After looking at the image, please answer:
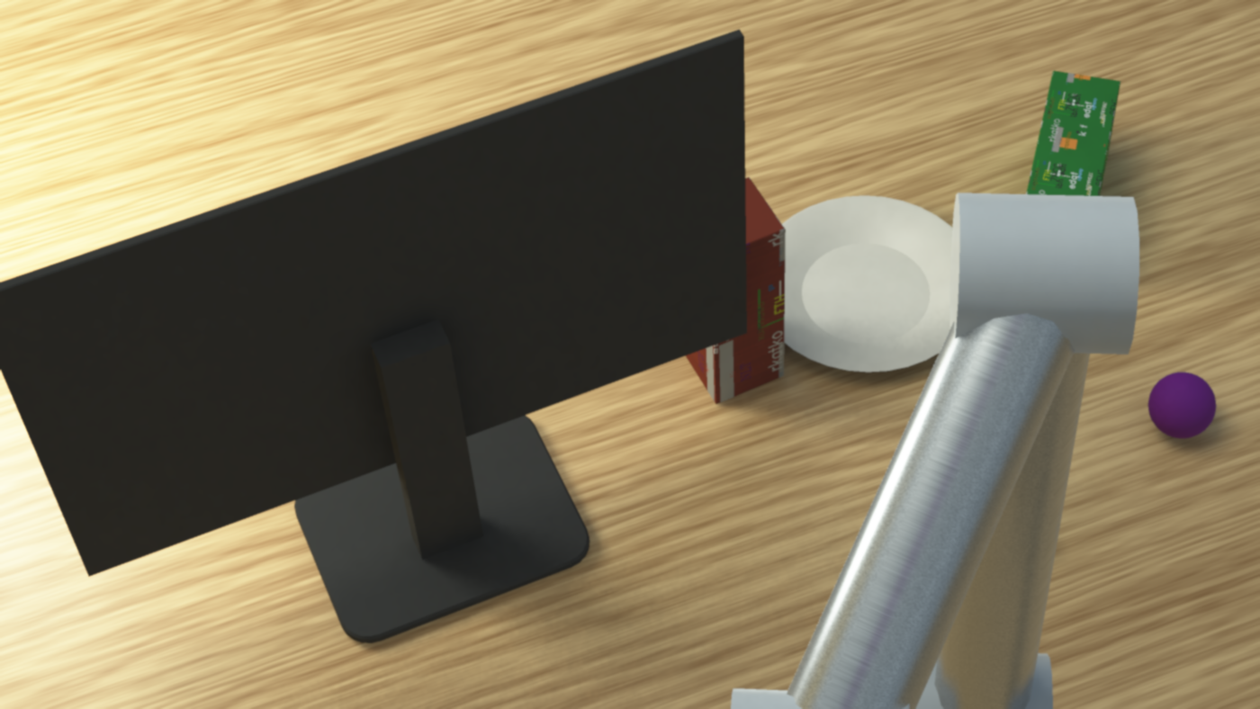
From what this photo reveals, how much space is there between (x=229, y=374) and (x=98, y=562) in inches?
8.59

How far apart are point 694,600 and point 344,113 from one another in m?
0.649

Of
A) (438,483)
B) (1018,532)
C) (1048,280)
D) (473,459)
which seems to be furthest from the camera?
(473,459)

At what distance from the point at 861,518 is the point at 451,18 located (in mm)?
713

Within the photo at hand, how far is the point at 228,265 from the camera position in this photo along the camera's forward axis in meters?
1.683

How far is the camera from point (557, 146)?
68.08 inches

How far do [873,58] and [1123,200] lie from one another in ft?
3.455

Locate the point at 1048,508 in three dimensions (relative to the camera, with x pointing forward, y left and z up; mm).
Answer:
(1463, -255, -94)

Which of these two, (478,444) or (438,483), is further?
(478,444)

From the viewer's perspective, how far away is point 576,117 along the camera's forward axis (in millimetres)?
1714

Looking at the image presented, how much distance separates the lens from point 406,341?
5.933ft

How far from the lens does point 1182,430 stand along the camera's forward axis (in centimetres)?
202.9

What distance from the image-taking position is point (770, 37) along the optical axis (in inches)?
93.28

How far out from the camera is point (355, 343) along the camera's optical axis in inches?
71.00

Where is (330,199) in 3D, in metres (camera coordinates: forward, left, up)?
(1.674, 0.209, 0.108)

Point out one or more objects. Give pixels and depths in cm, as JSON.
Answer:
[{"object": "plate", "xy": [867, 283], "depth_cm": 217.3}, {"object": "ball", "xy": [1182, 405], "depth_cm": 202.0}]

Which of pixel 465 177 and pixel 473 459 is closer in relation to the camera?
pixel 465 177

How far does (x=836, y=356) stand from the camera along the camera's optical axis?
6.928 ft
